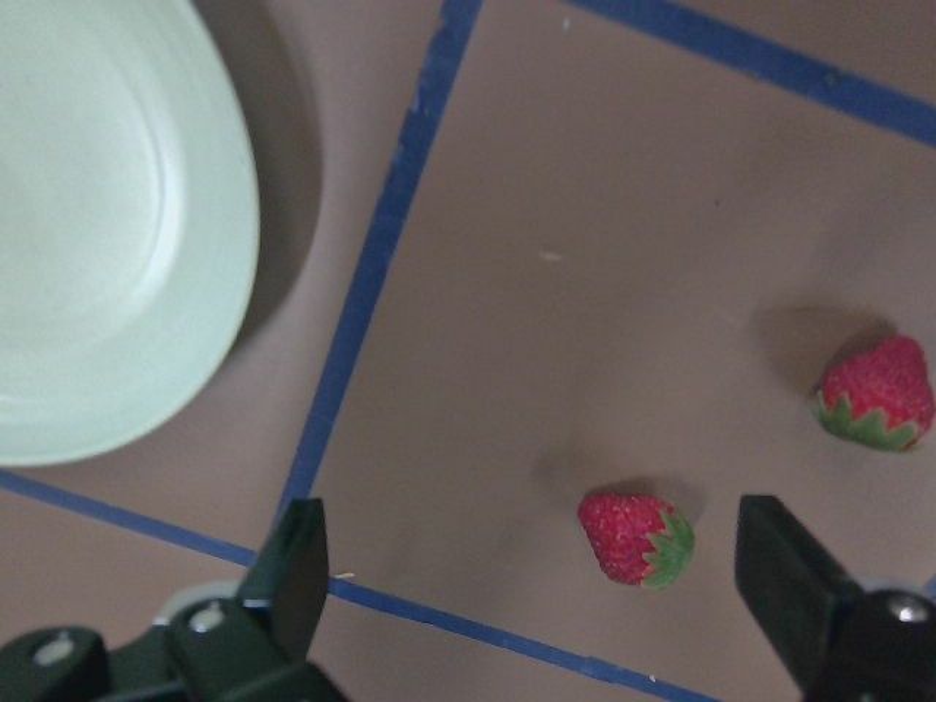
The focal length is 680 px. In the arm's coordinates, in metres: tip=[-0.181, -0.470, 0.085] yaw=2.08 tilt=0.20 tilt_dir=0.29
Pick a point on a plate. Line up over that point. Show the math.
Plate: at (132, 230)
Going straight down, the gripper lands at: (528, 373)
Gap right in the image: about -0.122 m
Gap up in the image: about 0.052 m
Image right, in the arm's axes = (cos(yaw), sin(yaw)) = (cos(2.08), sin(2.08)) = (-0.487, 0.873)
Image up, in the arm's axes = (-sin(yaw), cos(yaw)) = (-0.873, -0.487)
Move = gap right * image right + gap up * image up = -0.122 * (-0.487, 0.873) + 0.052 * (-0.873, -0.487) = (0.014, -0.132) m
Target = tip + move = (-0.181, -0.470) + (0.014, -0.132) = (-0.167, -0.602) m
Distance to move = sqrt(0.014^2 + (-0.132)^2) = 0.133 m
Lined up before moving (within 0.02 m)? 0.133 >= 0.02, so no
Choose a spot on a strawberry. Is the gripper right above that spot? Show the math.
Strawberry: at (641, 540)
Going straight down, the gripper lands at: (528, 373)
Gap right in the image: about 0.038 m
Gap up in the image: about -0.053 m
Image right, in the arm's axes = (cos(yaw), sin(yaw)) = (cos(2.08), sin(2.08)) = (-0.487, 0.873)
Image up, in the arm's axes = (-sin(yaw), cos(yaw)) = (-0.873, -0.487)
Move = gap right * image right + gap up * image up = 0.038 * (-0.487, 0.873) + (-0.053) * (-0.873, -0.487) = (0.028, 0.059) m
Target = tip + move = (-0.181, -0.470) + (0.028, 0.059) = (-0.153, -0.411) m
Distance to move = sqrt(0.028^2 + 0.059^2) = 0.065 m
Lined up (within 0.02 m)? 0.065 >= 0.02, so no
